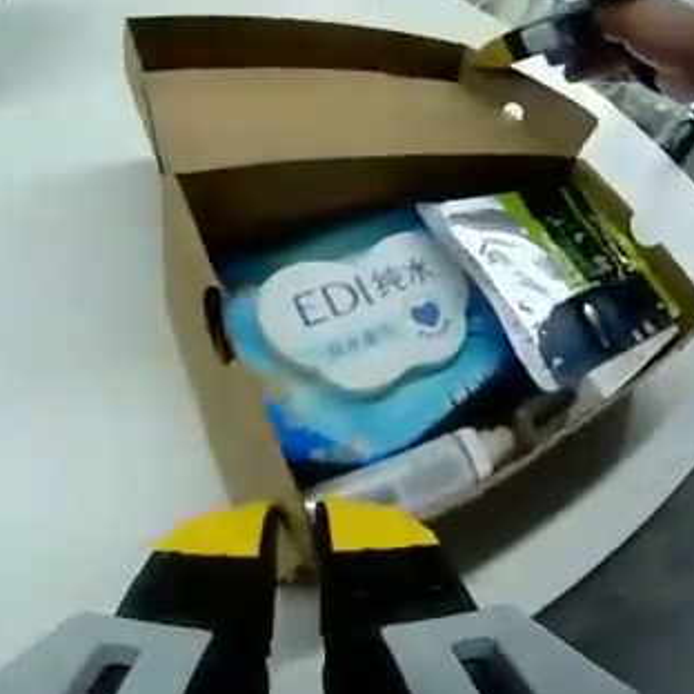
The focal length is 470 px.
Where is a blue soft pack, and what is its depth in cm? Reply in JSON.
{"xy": [361, 325], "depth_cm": 21.9}
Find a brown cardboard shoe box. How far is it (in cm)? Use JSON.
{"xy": [288, 125], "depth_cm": 23.4}
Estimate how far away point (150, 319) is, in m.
0.245
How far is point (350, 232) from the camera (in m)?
0.248
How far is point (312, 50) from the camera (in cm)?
32.1
